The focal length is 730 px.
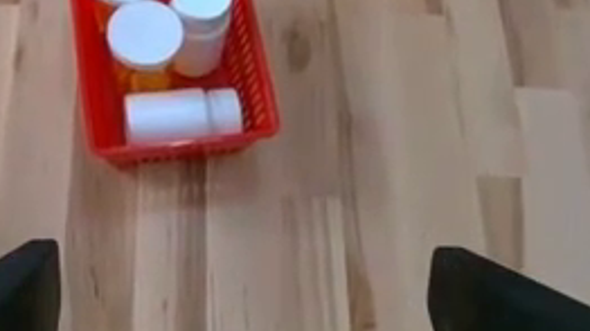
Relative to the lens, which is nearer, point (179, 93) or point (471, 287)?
point (471, 287)

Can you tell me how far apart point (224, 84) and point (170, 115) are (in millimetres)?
67

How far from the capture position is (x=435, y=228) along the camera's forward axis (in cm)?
49.4

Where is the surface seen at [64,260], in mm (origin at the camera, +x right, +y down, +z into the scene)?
(-141, 58, 432)

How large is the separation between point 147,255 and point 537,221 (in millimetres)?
259

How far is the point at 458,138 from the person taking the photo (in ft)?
1.715

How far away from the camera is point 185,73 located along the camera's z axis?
0.469 meters

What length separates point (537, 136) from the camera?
537 millimetres

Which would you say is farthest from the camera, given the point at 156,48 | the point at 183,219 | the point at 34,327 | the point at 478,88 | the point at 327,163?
the point at 478,88

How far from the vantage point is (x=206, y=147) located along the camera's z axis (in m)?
0.434

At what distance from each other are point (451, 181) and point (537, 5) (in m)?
0.171

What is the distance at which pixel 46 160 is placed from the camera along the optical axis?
45.2 cm

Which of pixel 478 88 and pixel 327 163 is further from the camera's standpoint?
pixel 478 88

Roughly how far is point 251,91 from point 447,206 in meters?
0.152

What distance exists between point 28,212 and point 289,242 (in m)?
0.166

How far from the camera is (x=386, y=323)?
0.462 m

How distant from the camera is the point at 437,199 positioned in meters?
0.502

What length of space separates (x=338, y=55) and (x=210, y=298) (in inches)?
7.82

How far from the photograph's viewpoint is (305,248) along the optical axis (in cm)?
46.9

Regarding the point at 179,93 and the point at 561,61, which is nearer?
the point at 179,93

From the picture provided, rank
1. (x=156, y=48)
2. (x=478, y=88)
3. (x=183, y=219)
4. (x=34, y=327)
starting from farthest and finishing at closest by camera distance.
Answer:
(x=478, y=88), (x=183, y=219), (x=156, y=48), (x=34, y=327)

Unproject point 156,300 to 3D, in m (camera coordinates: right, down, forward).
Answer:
(-0.084, 0.082, 0.436)

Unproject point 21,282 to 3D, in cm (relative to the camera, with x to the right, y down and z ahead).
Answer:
(-3.3, 1.4, 8.5)
